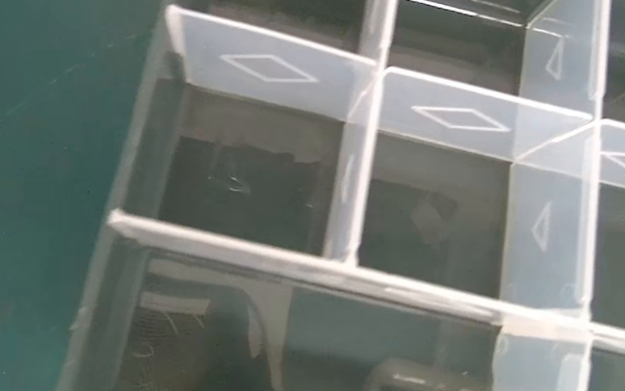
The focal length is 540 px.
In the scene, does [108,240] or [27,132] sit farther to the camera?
[27,132]

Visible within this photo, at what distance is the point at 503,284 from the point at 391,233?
48 mm

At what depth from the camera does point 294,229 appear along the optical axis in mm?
218

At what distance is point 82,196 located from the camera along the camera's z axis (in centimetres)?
21.1

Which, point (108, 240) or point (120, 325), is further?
point (120, 325)

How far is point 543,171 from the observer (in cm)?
20.5

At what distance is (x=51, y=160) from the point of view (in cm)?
21.2

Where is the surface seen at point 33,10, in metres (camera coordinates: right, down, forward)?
(-0.120, -0.074, 0.224)

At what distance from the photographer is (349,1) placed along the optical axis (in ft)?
0.792

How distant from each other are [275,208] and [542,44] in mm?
125

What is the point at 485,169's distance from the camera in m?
0.234

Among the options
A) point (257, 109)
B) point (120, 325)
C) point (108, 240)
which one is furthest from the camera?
point (257, 109)

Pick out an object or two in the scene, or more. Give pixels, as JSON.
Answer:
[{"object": "open organizer case", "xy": [85, 386]}]

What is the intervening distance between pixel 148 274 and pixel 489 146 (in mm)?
142

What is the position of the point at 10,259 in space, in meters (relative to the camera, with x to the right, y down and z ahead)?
(-0.117, 0.023, 0.202)

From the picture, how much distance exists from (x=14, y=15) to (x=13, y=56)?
18 millimetres

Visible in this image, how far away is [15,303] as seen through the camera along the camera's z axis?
0.655 ft

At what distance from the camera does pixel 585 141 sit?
0.184m
